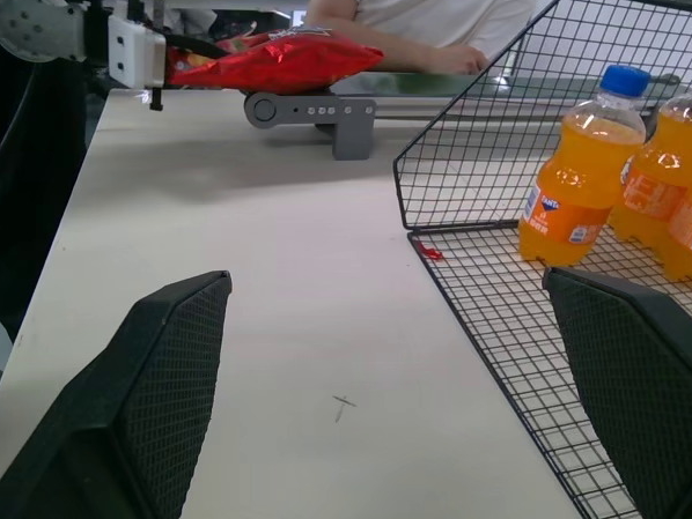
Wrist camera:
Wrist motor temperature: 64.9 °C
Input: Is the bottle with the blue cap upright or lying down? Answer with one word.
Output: Upright
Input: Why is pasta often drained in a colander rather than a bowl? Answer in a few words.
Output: Its holes let water out.
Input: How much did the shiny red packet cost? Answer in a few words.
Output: Can't tell from the photo.
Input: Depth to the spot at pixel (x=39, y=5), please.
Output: Approx. 36.6 centimetres.
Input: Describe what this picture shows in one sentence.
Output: A gripper's two black fingers are over a white table with a black wire basket holding orange drinks on the right, while a shiny red packet is held up at the back and a person sits behind the table.
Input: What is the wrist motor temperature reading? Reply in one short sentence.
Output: The wrist motor temperature is 64.9 °C.
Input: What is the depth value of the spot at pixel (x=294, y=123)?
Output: Approx. 48.6 centimetres.
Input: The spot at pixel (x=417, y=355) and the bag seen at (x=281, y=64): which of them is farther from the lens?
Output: The bag seen at (x=281, y=64).
